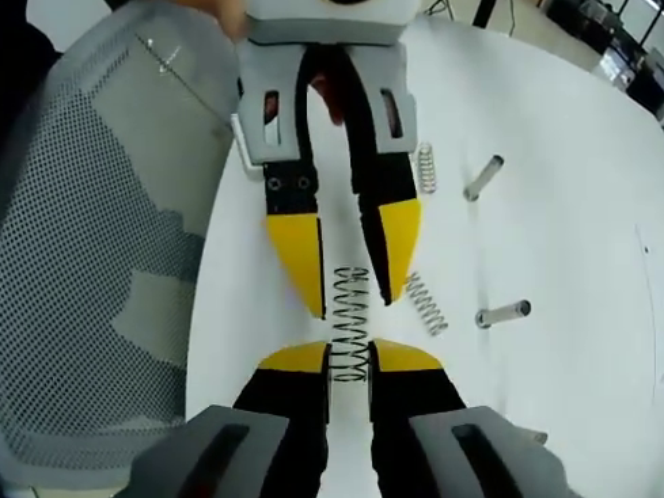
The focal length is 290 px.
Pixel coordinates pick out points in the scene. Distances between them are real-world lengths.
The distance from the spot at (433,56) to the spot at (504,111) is 137 mm.
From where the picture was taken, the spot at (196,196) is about 247 mm away.
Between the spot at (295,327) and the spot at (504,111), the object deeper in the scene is the spot at (504,111).
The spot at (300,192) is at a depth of 116 mm.
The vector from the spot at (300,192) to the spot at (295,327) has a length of 122 mm.
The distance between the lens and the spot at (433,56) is 338 mm.
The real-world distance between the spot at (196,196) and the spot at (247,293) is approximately 110 mm.
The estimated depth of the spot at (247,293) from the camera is 213 mm.
